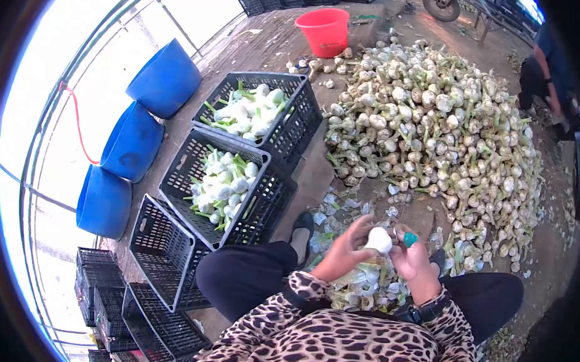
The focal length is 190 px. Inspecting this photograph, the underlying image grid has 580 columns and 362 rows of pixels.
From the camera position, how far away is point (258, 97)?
0.705 metres

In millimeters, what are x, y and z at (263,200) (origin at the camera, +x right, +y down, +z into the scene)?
(-76, 54, 548)

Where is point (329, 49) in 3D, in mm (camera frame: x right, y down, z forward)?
(203, -687, 822)

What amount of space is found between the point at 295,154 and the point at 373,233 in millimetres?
443

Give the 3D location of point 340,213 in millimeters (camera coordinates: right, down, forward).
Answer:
(194, 127, 718)

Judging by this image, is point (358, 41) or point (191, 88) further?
point (191, 88)

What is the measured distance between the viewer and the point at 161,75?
102.8cm

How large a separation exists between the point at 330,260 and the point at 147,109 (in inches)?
62.78

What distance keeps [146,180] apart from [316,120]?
112.8cm

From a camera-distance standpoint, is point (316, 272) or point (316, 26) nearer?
point (316, 272)

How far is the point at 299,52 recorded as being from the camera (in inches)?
39.72

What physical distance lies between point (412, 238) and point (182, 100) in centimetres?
168.1

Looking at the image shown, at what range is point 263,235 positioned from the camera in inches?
24.43

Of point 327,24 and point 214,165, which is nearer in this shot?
point 214,165

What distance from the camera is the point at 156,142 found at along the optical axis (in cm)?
109.7

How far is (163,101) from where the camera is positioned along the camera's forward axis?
1192 mm

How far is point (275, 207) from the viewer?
2.035ft

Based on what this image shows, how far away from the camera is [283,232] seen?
0.700 metres

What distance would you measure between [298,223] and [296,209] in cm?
5.6

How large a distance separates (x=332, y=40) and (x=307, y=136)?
1.898 ft

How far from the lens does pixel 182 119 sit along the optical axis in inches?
47.67

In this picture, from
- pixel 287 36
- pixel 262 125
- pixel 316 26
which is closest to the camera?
pixel 262 125

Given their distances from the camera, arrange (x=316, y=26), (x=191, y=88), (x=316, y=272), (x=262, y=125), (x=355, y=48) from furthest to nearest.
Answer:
(x=191, y=88) → (x=355, y=48) → (x=316, y=26) → (x=262, y=125) → (x=316, y=272)
